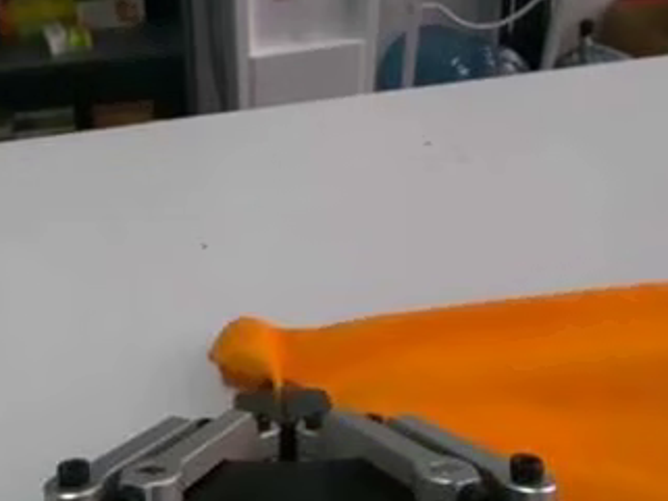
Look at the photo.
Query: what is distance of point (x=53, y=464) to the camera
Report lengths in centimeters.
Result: ~20.0 centimeters.
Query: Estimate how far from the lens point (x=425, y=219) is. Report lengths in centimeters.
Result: ~31.2 centimeters.
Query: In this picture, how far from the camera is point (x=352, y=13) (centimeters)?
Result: ~135.5 centimeters.
